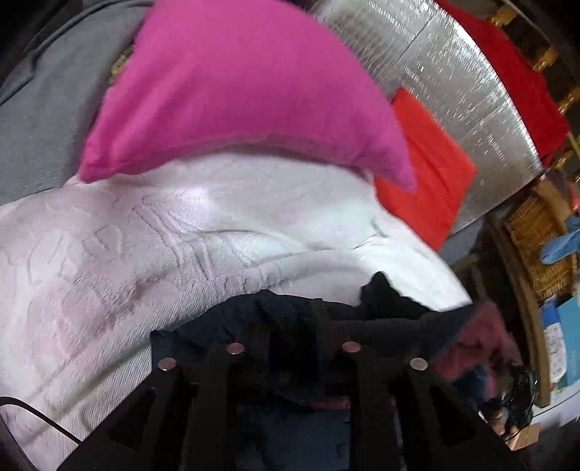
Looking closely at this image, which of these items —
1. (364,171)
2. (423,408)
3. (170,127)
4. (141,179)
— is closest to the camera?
(423,408)

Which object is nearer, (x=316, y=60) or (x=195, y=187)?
(x=316, y=60)

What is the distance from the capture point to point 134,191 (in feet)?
0.60

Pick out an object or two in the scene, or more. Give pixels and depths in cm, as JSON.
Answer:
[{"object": "white bed", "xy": [109, 275], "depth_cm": 12.7}, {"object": "pink pillow", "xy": [236, 91], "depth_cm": 10.2}]

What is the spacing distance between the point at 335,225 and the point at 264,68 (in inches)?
8.48

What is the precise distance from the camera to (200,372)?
6.5cm

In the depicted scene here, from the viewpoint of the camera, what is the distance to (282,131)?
5.63 inches

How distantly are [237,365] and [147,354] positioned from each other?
97 mm

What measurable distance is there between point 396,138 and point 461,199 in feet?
1.92

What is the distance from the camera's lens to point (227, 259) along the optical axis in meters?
0.20

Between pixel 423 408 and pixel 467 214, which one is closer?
pixel 423 408

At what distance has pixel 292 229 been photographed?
0.27 m

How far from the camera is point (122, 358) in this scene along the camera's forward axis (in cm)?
10.3

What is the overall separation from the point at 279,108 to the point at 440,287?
0.52 metres

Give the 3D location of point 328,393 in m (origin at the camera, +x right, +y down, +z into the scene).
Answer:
(0.014, 0.050, 0.065)

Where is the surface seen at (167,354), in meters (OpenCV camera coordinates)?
(-0.076, 0.065, 0.112)

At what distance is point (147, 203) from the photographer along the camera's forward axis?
184 mm

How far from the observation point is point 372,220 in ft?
1.15
